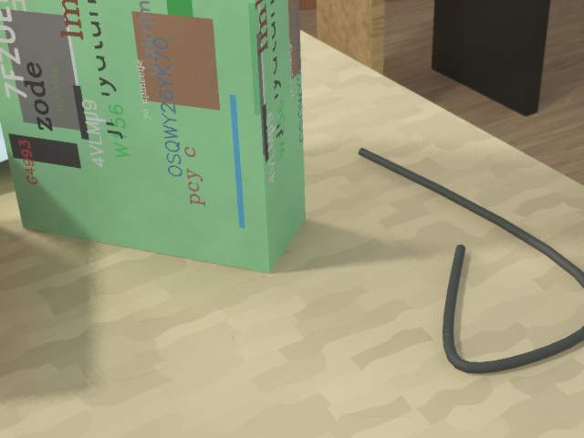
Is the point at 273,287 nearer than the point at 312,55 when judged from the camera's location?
Yes

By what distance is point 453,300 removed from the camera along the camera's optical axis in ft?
1.615

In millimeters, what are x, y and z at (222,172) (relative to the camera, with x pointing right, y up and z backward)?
(-37, 25, -501)

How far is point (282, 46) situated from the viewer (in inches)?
19.25

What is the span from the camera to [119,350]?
475 millimetres

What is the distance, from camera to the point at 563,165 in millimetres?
2349

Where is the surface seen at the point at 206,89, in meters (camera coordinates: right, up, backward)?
(-0.043, 0.065, -0.478)

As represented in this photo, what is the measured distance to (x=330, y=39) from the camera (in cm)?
250.4

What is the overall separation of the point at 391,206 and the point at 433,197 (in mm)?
28

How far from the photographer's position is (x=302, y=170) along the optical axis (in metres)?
0.553

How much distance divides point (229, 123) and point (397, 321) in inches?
5.21

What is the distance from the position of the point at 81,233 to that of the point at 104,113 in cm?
8.6

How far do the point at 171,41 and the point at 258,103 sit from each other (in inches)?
2.09

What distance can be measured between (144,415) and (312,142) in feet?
0.909

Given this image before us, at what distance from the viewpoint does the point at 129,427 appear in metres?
0.429

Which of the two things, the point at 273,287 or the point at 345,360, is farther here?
the point at 273,287

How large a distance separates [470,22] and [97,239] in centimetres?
225.6

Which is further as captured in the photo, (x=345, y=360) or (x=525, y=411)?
(x=345, y=360)

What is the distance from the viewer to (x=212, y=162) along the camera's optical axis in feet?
1.642

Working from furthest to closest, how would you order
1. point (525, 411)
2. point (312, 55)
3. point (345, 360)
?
1. point (312, 55)
2. point (345, 360)
3. point (525, 411)

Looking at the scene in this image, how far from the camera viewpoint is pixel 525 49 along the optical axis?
250.1 centimetres

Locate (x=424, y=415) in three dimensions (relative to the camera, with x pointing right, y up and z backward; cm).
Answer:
(6.0, -8.9, -42.9)

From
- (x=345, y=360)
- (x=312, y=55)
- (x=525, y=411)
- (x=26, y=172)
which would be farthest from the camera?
(x=312, y=55)
